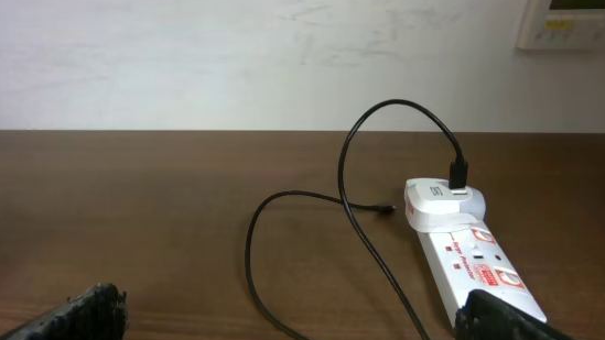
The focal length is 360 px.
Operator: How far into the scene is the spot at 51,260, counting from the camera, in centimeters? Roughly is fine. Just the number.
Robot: 34
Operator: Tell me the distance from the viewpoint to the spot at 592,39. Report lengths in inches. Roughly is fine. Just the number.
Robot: 21
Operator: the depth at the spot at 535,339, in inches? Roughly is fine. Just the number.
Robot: 3
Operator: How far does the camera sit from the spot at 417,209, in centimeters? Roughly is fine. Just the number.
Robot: 34
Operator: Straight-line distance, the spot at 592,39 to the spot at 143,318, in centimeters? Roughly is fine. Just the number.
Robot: 69
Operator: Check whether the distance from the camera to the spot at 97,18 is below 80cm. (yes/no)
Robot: Yes.
